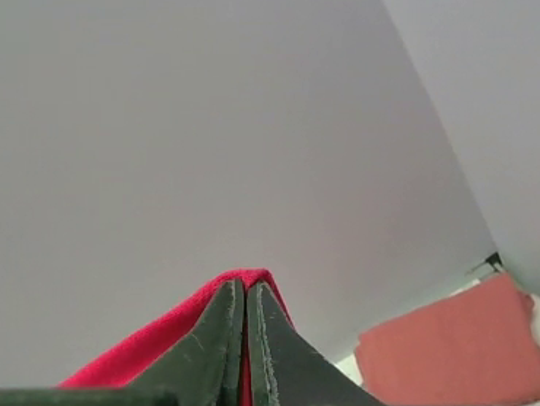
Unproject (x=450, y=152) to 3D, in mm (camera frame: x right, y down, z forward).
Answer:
(277, -77, 896)

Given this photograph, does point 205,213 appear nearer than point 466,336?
No

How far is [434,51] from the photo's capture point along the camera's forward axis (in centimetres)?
73.8

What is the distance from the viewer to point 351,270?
0.945m

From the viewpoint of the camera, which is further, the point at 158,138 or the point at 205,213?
the point at 205,213

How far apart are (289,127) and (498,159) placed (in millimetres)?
281

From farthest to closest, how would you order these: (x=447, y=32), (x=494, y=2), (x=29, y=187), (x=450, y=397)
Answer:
(x=29, y=187), (x=450, y=397), (x=447, y=32), (x=494, y=2)

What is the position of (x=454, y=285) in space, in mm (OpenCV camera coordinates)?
(320, 144, 1001)

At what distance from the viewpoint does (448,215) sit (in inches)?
37.08

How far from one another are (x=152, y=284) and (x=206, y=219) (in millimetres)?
134

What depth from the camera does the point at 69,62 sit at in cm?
72.7

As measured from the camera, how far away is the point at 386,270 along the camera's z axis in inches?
37.77

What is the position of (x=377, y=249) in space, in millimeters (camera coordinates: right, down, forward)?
(174, 75, 938)

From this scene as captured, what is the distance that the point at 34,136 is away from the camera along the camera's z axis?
75.3 cm

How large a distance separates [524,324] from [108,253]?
57.8 cm

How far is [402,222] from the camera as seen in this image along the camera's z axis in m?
0.928

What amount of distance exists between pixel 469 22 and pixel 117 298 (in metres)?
0.615

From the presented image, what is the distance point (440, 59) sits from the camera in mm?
735

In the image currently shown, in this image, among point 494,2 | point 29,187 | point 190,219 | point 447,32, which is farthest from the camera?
point 190,219

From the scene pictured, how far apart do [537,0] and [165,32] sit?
0.442 m

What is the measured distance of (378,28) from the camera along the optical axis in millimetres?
797

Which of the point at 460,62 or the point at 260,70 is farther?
the point at 260,70

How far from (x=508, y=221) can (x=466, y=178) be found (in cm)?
10.8
